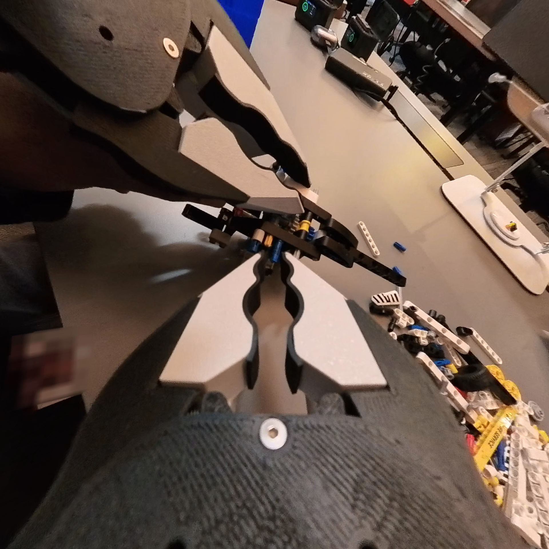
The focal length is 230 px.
**what is distance between point (502, 310) and point (263, 148)
I need it in centimeters.**
37.3

**Say the depth of point (502, 310). I need it in centimeters.**
30.8

**how far is it point (236, 282) to point (484, 58)
I need it in centimeters.**
205.2

**which one closer to camera, point (236, 282) or point (371, 227)?**
point (236, 282)

